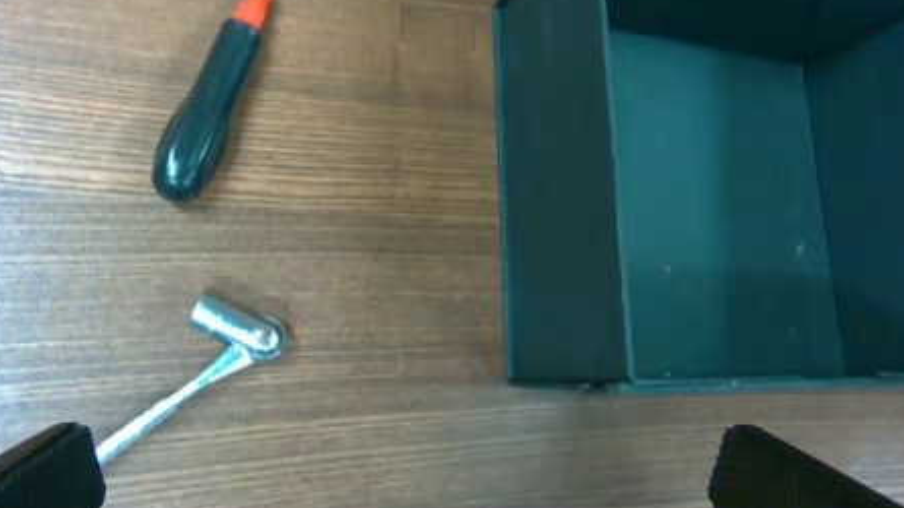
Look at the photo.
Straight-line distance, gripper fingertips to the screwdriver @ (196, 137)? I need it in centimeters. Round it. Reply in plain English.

The distance separating the screwdriver from the fingertips is 18 cm.

